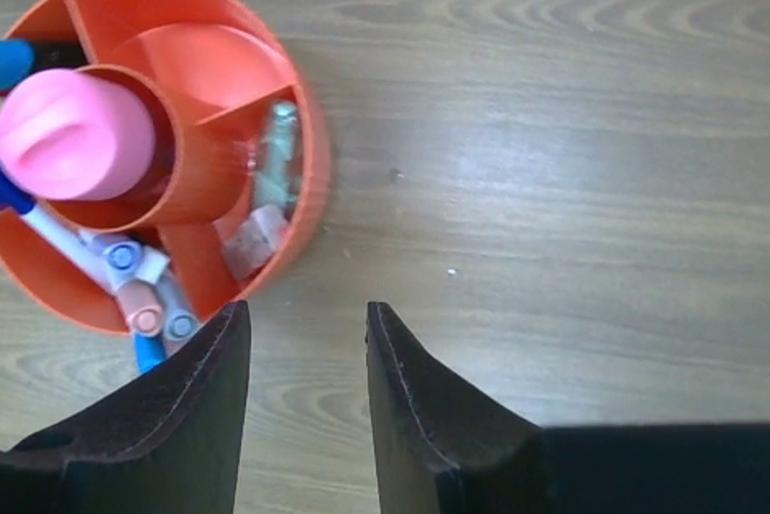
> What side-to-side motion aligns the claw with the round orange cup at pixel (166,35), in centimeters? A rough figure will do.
Measured sideways from the fingers, the position of the round orange cup at pixel (166,35) is 8 centimeters to the left.
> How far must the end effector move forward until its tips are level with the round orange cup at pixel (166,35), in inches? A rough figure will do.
The along-axis distance from the fingertips to the round orange cup at pixel (166,35) works out to 8 inches.
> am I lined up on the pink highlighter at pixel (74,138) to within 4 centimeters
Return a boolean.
False
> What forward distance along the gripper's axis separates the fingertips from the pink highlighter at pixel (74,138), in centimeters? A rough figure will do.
Along where the gripper points, the separation between its tips and the pink highlighter at pixel (74,138) is 7 centimeters.
